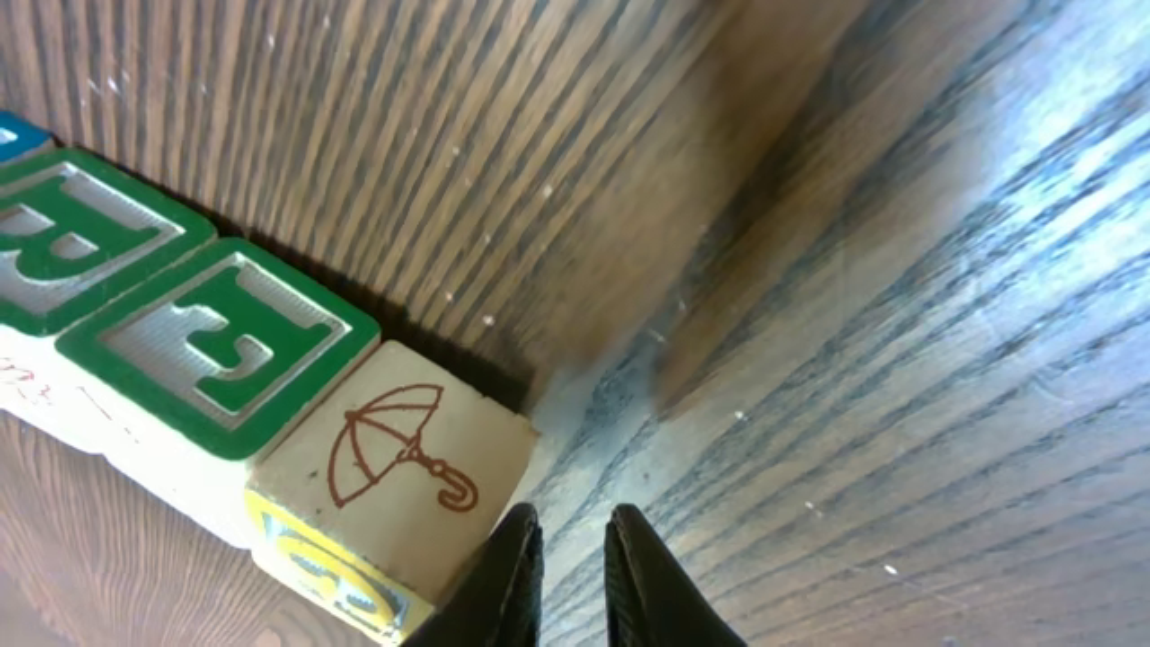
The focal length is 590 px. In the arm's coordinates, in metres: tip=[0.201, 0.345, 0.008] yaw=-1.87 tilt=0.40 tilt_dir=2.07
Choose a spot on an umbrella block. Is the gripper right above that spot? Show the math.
Umbrella block: pixel (399, 457)
Where the gripper would land: (595, 453)
Error right in the picture: about -0.024 m
Error up in the picture: about 0.017 m
Picture right, in the arm's axes = (cos(yaw), sin(yaw)) = (cos(-1.87), sin(-1.87)) = (-0.295, -0.956)
Picture up, in the arm's axes = (-sin(yaw), cos(yaw)) = (0.956, -0.295)
Move = error right * picture right + error up * picture up = -0.024 * (-0.295, -0.956) + 0.017 * (0.956, -0.295) = (0.023, 0.018) m
New position = tip + move = (0.201, 0.345) + (0.023, 0.018) = (0.224, 0.363) m
Length of the move = sqrt(0.023^2 + 0.018^2) = 0.029 m
Lined up (within 0.02 m)? 0.029 >= 0.02, so no
